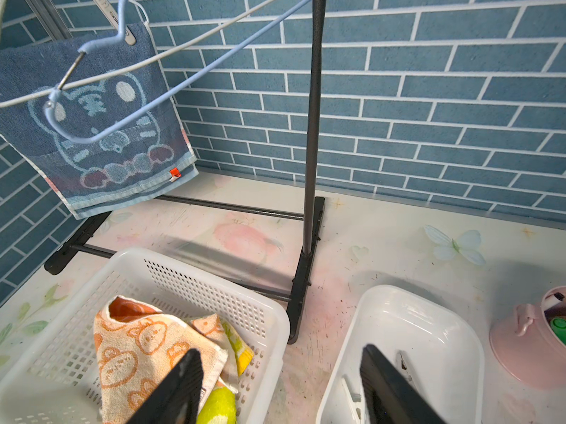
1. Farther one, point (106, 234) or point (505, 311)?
point (106, 234)
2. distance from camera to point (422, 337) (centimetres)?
38.9 cm
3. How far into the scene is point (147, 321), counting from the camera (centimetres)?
36.4 cm
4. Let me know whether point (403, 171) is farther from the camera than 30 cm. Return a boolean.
true
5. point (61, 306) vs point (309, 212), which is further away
point (61, 306)
